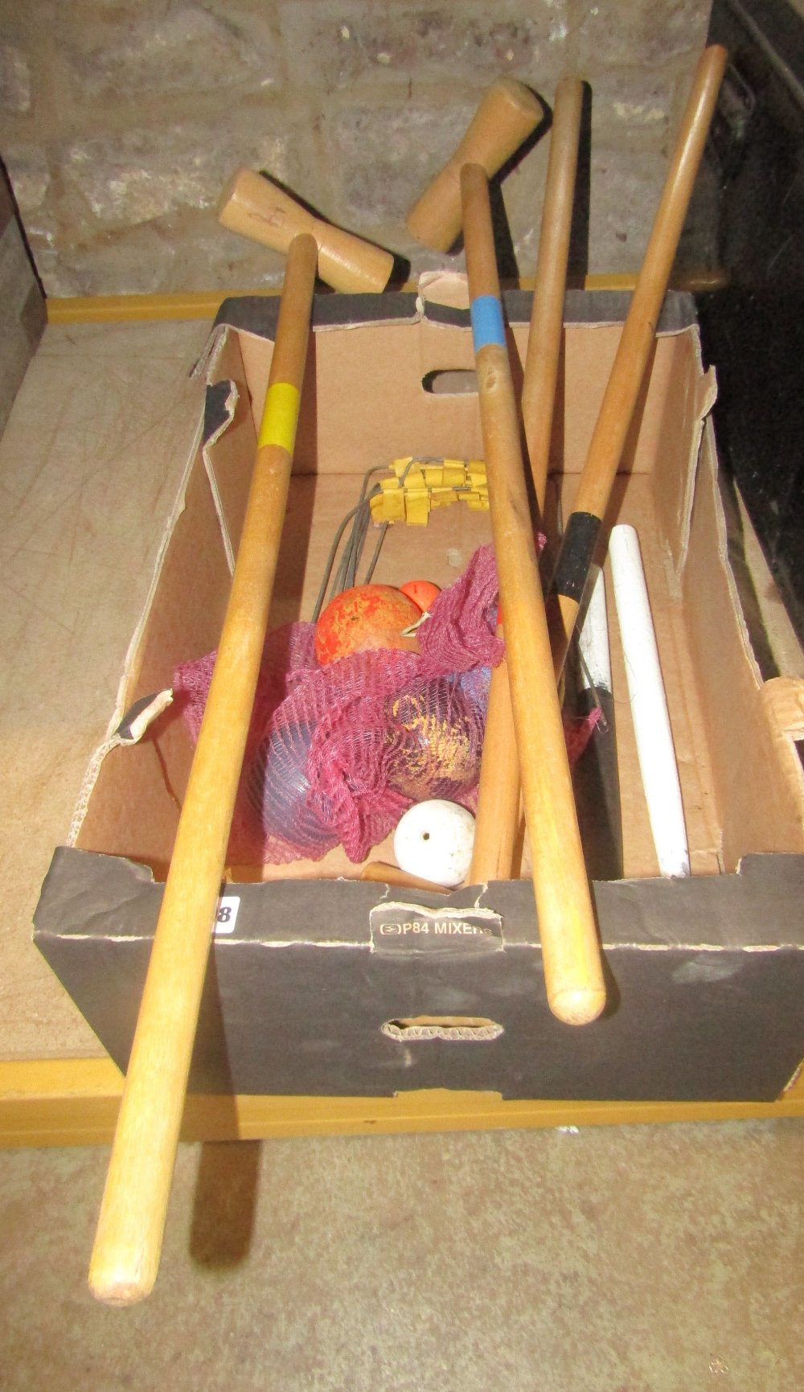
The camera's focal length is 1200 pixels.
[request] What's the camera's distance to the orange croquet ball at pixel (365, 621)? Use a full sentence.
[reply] The range from the camera to the orange croquet ball at pixel (365, 621) is 1.094 metres.
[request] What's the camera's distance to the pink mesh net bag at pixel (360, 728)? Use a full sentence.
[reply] The range from the camera to the pink mesh net bag at pixel (360, 728) is 0.984 metres.
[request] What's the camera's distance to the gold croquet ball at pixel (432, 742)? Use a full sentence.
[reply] The range from the camera to the gold croquet ball at pixel (432, 742) is 1.003 metres.
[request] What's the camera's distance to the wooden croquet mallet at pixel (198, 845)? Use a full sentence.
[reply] The range from the camera to the wooden croquet mallet at pixel (198, 845) is 0.778 metres.
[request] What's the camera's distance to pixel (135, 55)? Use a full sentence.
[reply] The range from the camera to pixel (135, 55) is 1.357 metres.
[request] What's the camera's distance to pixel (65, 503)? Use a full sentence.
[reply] The range from the camera to pixel (65, 503) is 1.351 metres.
